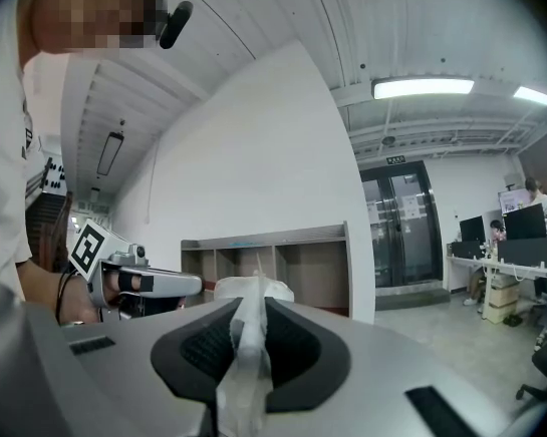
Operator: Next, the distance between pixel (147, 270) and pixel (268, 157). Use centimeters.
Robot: About 77.5 centimeters, straight-line.
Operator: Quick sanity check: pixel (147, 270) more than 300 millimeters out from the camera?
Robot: no
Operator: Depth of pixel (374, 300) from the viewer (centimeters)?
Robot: Approximately 49.0 centimeters.
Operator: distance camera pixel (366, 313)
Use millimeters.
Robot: I'd say 490 millimeters.
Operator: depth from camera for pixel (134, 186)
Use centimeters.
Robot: I'd estimate 190.5 centimeters.
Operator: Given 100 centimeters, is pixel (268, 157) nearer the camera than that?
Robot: yes
